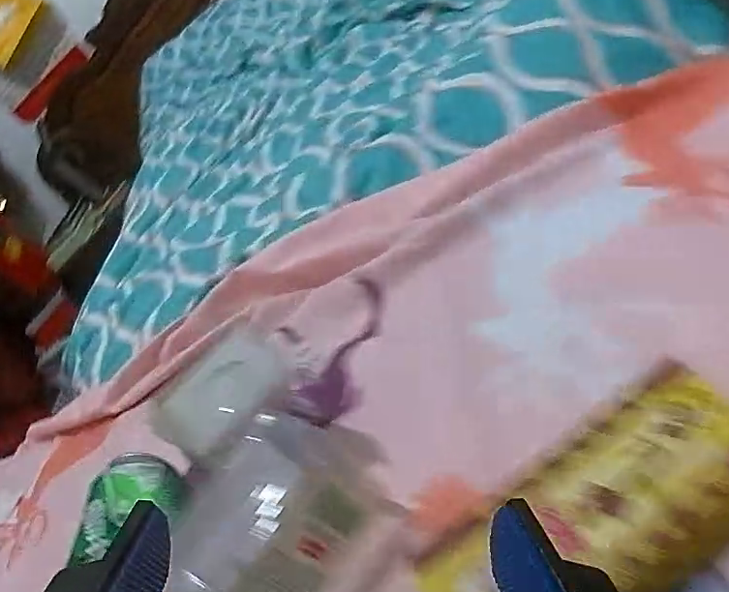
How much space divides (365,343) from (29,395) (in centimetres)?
193.2

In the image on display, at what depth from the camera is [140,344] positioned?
58.9cm

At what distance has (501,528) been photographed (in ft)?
0.368

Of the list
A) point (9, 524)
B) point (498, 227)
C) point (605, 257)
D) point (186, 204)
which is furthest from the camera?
point (186, 204)

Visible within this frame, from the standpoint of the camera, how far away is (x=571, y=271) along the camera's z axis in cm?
30.2

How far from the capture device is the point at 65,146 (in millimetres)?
2011

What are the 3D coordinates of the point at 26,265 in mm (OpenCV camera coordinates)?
(-1191, -138, 1883)

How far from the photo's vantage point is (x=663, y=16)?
0.465 meters

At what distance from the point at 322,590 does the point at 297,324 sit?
219mm

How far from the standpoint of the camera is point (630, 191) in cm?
32.2

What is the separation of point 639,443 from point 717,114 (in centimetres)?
25.4

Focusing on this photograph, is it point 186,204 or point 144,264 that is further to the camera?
point 186,204

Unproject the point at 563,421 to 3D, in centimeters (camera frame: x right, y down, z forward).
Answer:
(8.3, 5.0, 23.4)

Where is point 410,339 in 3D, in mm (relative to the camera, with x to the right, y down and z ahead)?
(26, 24, 338)

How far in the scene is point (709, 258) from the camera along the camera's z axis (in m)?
0.249

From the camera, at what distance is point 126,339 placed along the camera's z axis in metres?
0.623

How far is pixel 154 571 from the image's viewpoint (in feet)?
0.329

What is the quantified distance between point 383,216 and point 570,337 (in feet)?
0.697

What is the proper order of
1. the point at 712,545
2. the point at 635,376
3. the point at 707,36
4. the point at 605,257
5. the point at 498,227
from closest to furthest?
the point at 712,545
the point at 635,376
the point at 605,257
the point at 498,227
the point at 707,36

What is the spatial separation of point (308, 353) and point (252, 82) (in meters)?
1.134

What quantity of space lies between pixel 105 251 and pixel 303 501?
187.6 cm

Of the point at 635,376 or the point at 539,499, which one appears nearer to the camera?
the point at 539,499

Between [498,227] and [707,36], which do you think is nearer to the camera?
[498,227]
